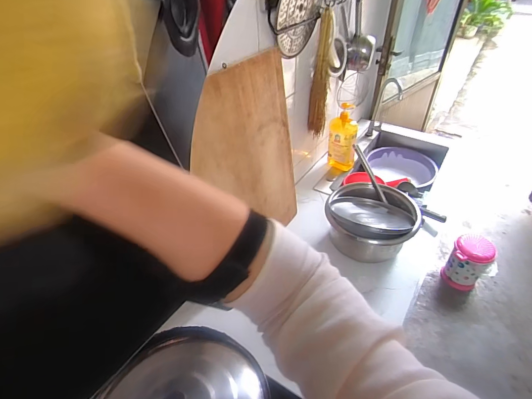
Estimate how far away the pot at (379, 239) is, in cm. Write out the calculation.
Edges: (326, 217), (422, 217)
Real size: about 32.9 cm
Apparent size = 422 - 326 = 96 px
Focal length: about 320 px
Depth = focal length * real size / apparent size = 320 * 32.9 / 96 = 109.7 cm
